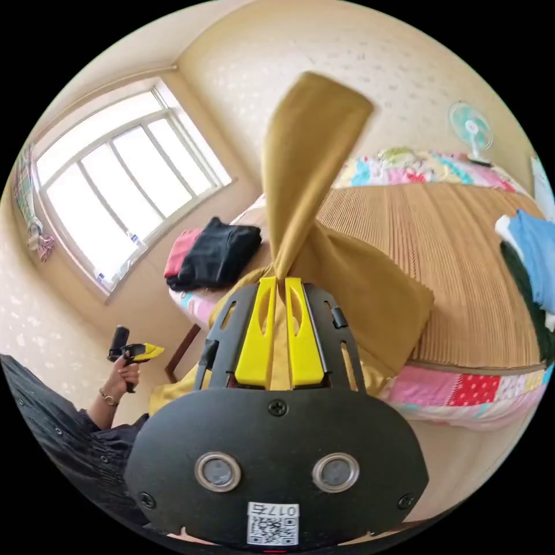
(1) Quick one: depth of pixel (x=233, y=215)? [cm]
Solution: 178.4
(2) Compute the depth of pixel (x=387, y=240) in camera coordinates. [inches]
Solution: 15.7
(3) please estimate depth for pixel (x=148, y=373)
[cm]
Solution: 106.8
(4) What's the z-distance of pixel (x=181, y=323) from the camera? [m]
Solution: 1.492
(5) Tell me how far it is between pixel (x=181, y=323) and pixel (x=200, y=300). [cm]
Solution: 113.3
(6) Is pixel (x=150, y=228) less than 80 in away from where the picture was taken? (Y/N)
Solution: Y
